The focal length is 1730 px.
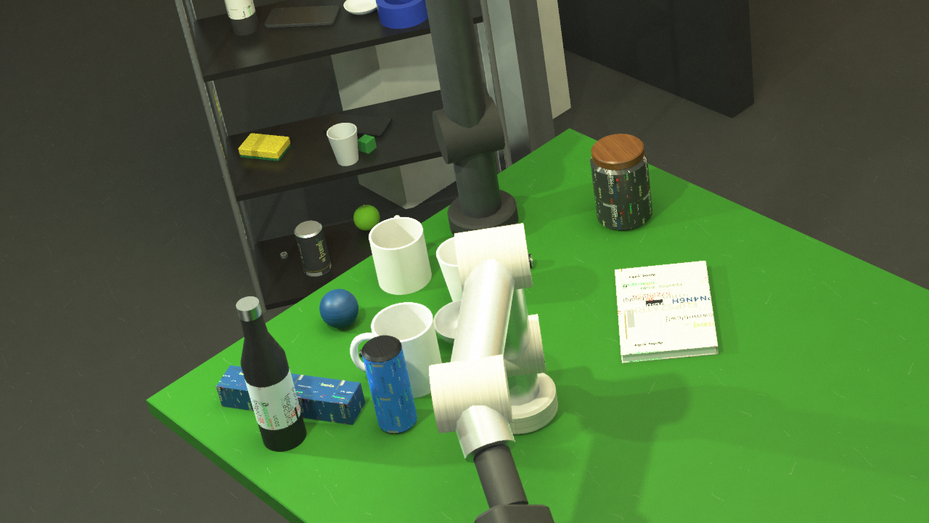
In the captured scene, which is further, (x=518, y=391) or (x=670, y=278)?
(x=670, y=278)

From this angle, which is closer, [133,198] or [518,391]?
[518,391]

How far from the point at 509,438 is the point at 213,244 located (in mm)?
2501

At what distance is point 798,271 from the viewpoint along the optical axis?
246.5 centimetres

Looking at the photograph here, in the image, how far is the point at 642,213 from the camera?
258.8cm

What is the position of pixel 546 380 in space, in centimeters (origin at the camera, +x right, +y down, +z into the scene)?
(10.9, 15.8, 230.4)

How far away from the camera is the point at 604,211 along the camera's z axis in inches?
101.90

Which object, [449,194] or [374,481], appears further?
[449,194]

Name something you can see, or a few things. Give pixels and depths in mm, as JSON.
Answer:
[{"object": "jar", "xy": [620, 182], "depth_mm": 2543}]

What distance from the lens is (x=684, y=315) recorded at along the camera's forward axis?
2401 millimetres

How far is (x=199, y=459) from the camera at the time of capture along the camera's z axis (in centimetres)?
365.2

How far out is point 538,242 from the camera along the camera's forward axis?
8.568 feet

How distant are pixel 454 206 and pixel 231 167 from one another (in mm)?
1388

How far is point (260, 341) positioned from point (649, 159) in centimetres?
222.4

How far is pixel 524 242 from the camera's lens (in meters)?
2.013

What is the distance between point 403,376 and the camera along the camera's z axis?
2.266 m

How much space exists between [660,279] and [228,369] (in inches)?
24.61

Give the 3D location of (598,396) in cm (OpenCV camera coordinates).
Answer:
(17.9, 18.0, 231.6)
